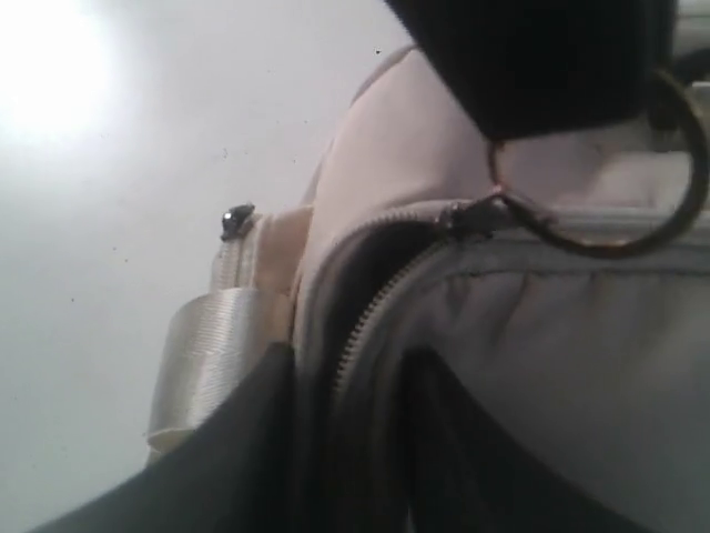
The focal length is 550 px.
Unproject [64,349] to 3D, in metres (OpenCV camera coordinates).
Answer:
(-0.171, 0.063, 0.326)

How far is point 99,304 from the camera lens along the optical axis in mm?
341

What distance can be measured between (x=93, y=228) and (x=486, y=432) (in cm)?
35.7

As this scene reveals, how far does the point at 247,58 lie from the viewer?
0.474 meters

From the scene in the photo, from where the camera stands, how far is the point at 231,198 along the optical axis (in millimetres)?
381

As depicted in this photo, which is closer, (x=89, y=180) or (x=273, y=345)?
(x=273, y=345)

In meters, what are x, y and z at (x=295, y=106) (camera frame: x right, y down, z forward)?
(-0.046, -0.108, 0.432)

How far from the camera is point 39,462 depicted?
289mm

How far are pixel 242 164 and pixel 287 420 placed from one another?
1.050 feet

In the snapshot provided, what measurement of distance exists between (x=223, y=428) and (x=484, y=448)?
38mm

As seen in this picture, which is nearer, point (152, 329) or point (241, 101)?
point (152, 329)

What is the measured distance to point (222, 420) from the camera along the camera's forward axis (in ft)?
0.276

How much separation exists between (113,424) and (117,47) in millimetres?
357

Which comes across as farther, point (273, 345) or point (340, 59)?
point (340, 59)

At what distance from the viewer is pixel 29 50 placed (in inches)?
20.25

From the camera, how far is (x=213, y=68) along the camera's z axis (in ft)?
1.542

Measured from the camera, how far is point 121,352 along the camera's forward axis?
12.54 inches
